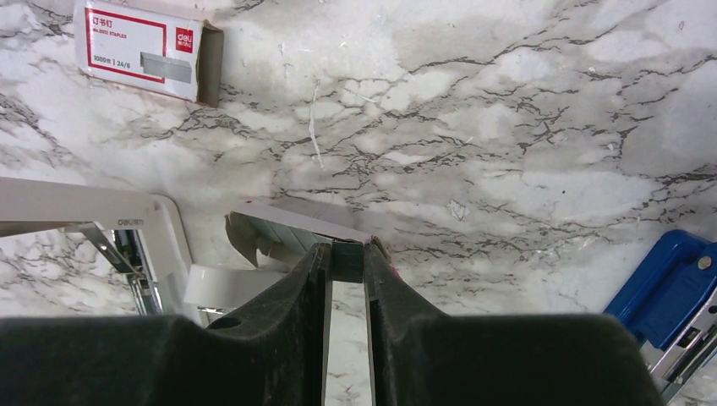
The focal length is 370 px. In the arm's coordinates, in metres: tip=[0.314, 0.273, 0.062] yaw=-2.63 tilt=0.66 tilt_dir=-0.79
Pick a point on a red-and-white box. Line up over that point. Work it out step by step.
Red-and-white box: at (153, 51)
Where the gripper would land: (347, 251)
Error right in the image ≈ -0.101 m
Error up in the image ≈ 0.085 m
Image right, in the arm's axes = (cos(yaw), sin(yaw)) = (cos(-2.63), sin(-2.63)) = (-0.872, -0.490)
Image up, in the arm's axes = (-sin(yaw), cos(yaw)) = (0.490, -0.872)
Move = error right × image right + error up × image up = -0.101 × (-0.872, -0.490) + 0.085 × (0.490, -0.872) = (0.130, -0.025) m
Target = tip + move = (0.314, 0.273) + (0.130, -0.025) = (0.444, 0.248) m
Distance to move = √(0.130² + (-0.025)²) = 0.132 m
Lined up to begin with (within 0.02 m)? 0.132 ≥ 0.02, so no
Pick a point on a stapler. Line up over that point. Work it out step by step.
Stapler: at (663, 304)
Where the gripper would land: (347, 251)
Error right in the image ≈ 0.135 m
Error up in the image ≈ -0.029 m
Image right, in the arm's axes = (cos(yaw), sin(yaw)) = (cos(-2.63), sin(-2.63)) = (-0.872, -0.490)
Image up, in the arm's axes = (-sin(yaw), cos(yaw)) = (0.490, -0.872)
Move = error right × image right + error up × image up = 0.135 × (-0.872, -0.490) + (-0.029) × (0.490, -0.872) = (-0.132, -0.041) m
Target = tip + move = (0.314, 0.273) + (-0.132, -0.041) = (0.182, 0.232) m
Distance to move = √((-0.132)² + (-0.041)²) = 0.138 m
Lined up to begin with (within 0.02 m)? 0.138 ≥ 0.02, so no
